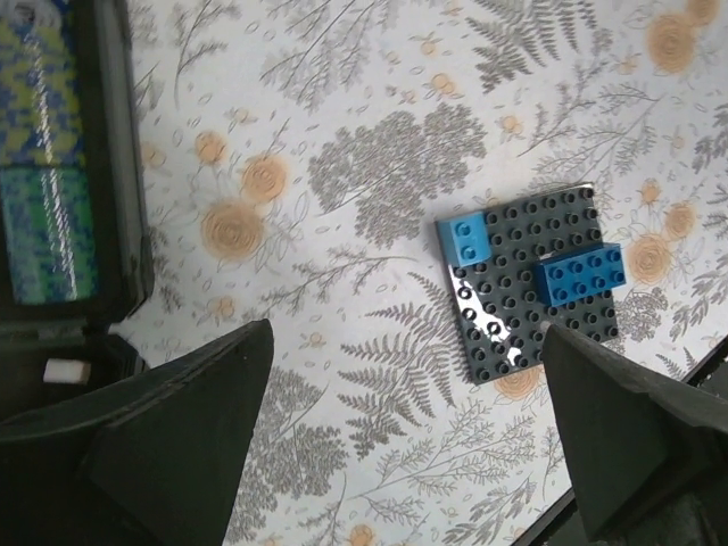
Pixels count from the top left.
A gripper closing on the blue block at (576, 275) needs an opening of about 3 cm.
